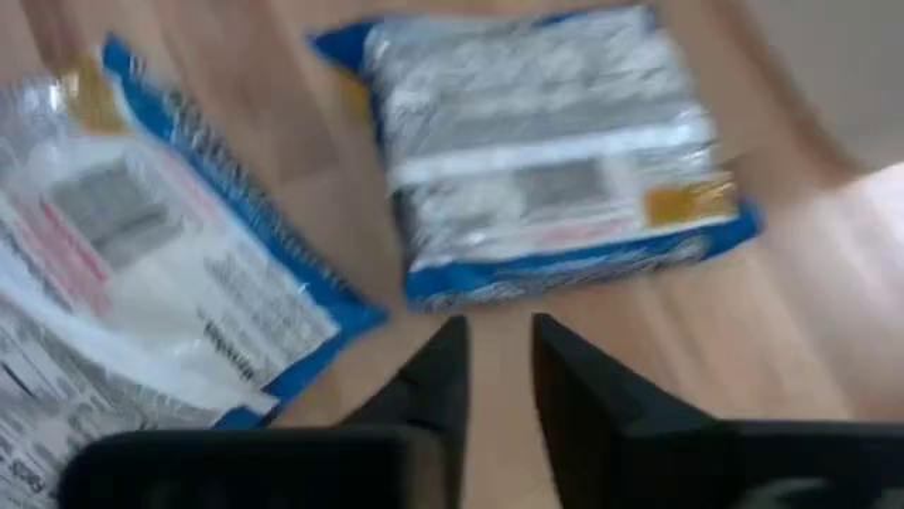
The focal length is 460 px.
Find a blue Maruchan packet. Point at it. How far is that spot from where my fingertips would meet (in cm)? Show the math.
Where the fingertips would meet: at (505, 332), depth: about 10.9 cm
Blue Maruchan packet: at (562, 190), depth: about 15.0 cm
Ahead = object depth - fingertip depth = 15.0 - 10.9 = 4.1 cm
Right of the fingertips: about 2.3 cm
Down from the fingertips: about -4.0 cm
Straight-line distance = sqrt(ahead^2 + right^2 + down^2) = sqrt(4.1^2 + 2.3^2 + (-4.0)^2) = 6.2 cm
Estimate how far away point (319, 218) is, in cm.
17.1
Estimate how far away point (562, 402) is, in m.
0.080
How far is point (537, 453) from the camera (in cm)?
16.2
